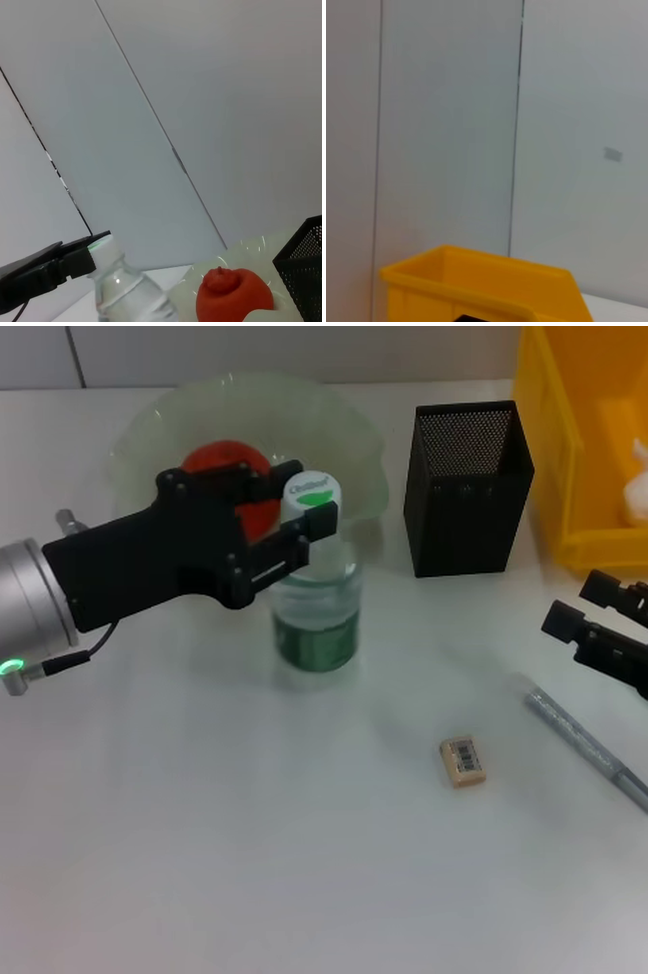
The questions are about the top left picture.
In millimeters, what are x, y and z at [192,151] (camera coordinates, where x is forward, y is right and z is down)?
(635, 50, -15)

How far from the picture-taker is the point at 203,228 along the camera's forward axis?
2.255 ft

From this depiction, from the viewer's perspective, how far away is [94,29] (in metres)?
0.682

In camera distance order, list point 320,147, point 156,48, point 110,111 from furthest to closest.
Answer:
point 110,111, point 156,48, point 320,147

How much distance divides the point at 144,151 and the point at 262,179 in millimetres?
233

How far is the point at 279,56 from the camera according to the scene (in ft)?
1.573

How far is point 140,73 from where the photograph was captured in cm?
64.7

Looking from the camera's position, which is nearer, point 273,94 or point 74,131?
point 273,94

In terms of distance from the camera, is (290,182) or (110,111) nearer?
(290,182)

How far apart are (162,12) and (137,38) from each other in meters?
0.067

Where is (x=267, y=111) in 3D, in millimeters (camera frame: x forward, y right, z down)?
(518, 135, -63)

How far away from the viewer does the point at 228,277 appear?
45.2 centimetres

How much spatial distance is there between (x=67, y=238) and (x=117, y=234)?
12.8 cm

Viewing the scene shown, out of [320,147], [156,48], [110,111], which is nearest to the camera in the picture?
[320,147]

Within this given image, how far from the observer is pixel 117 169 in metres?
0.792

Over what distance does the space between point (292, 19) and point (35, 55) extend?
0.557 meters

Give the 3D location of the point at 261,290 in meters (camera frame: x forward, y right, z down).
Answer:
(0.440, 0.109, 0.140)

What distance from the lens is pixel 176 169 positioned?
67.6 cm

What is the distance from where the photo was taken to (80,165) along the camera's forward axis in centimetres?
88.5

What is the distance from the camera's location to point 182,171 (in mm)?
669

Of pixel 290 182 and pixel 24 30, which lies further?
pixel 24 30

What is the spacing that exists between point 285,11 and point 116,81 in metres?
0.323

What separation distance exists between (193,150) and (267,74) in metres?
0.180
